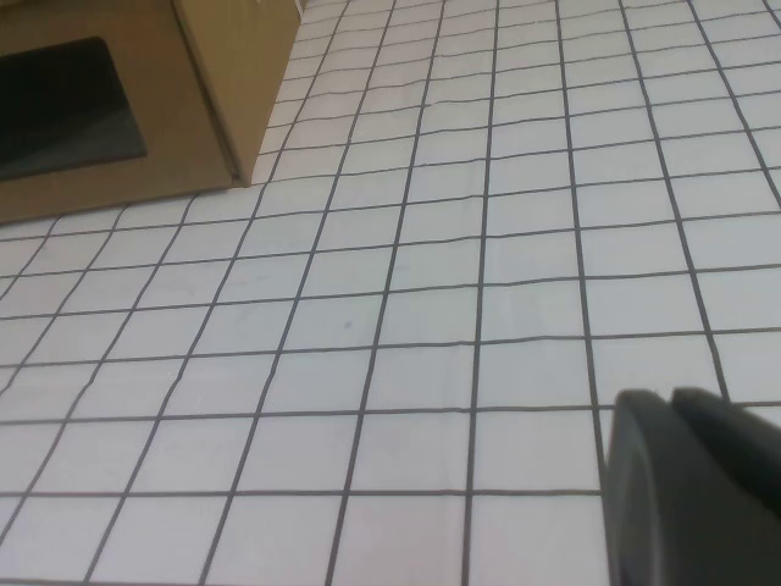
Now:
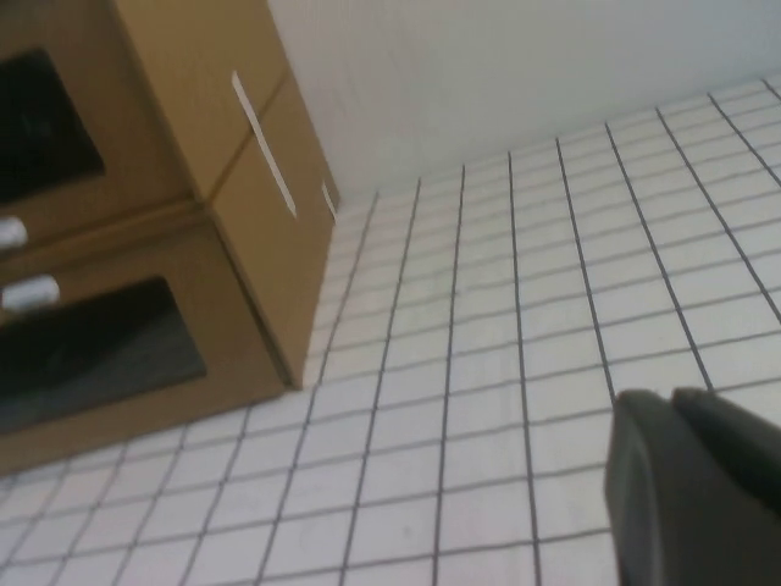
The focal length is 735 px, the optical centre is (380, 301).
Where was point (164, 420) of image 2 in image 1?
[98, 199]
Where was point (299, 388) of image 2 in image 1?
[247, 184]
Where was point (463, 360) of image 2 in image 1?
[425, 171]
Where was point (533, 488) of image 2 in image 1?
[482, 294]
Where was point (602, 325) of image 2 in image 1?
[575, 149]
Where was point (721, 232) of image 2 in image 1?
[712, 71]
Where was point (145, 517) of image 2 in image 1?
[72, 290]
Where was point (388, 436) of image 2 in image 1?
[338, 238]
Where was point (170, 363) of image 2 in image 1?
[108, 134]
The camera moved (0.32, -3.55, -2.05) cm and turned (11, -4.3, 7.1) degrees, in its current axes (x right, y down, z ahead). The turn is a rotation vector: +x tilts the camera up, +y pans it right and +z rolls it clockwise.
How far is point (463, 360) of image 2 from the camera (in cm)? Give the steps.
Match in image 1: (425, 171)
Lens distortion: small
With the camera's turn undone = (425, 171) rotated by (-11, 4.3, -7.1) degrees = (472, 305)
Disparity in y = 305 - 360 = -55 px
Pixels from centre = 305 - 301 = 4 px
Depth = (focal length × move down - pixels from centre × move ahead) / disparity = (735 × (-3.55) - 4 × (-2.05)) / (-55) = (-2609.25 - (-8.2)) / (-55) = -2601.05 / (-55) = 47.3 cm
